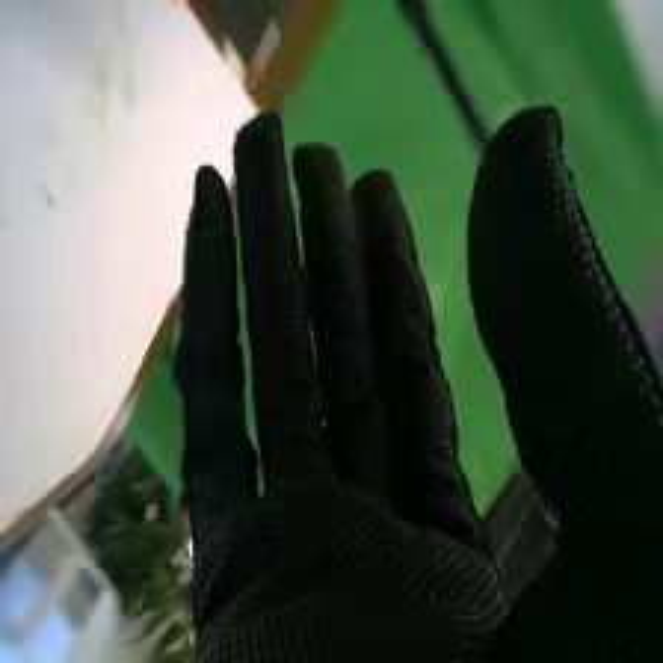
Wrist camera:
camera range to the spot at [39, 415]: 0.247 meters.
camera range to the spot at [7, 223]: 0.149 meters.
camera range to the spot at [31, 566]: 2.142 meters.
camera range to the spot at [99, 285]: 0.236 meters.
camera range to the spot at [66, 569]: 2.260 meters.
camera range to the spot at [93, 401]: 0.318 meters.
